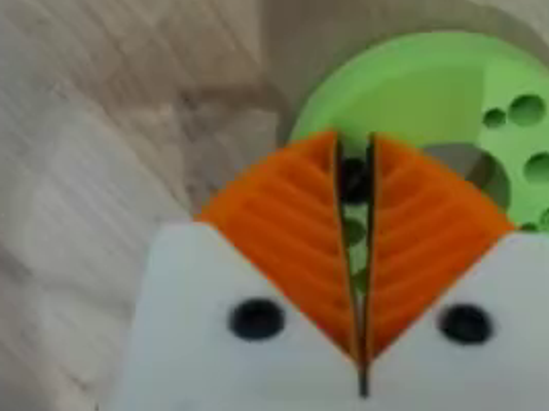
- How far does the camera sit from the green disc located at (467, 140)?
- 19.8 centimeters
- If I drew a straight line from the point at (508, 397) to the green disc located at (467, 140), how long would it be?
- 9.5 centimeters
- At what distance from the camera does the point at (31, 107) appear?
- 21.5 centimeters
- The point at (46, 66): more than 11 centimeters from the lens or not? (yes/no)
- Yes
